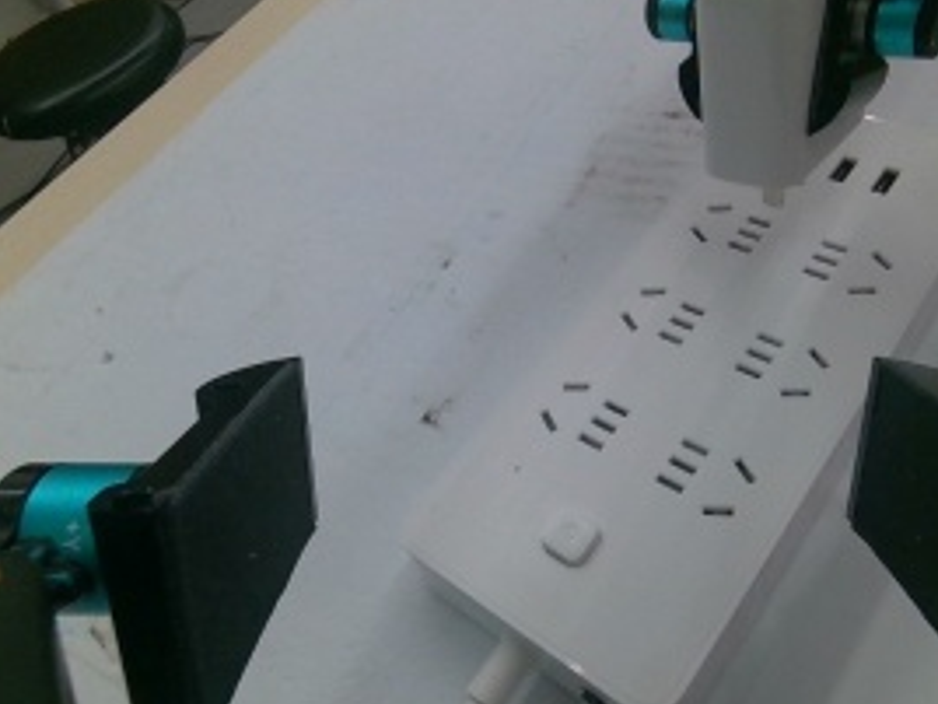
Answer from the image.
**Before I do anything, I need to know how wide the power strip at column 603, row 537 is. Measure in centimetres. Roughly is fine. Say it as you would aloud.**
Eight centimetres

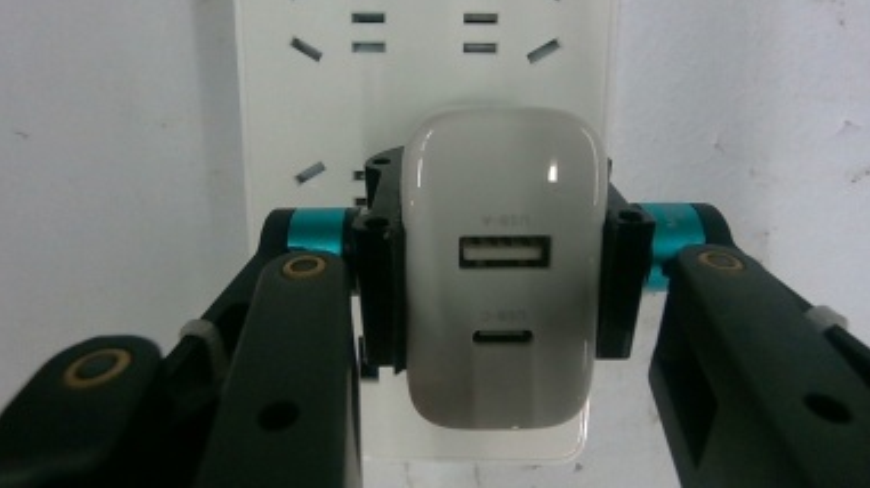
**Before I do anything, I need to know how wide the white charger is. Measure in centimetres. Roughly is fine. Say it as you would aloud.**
Three centimetres

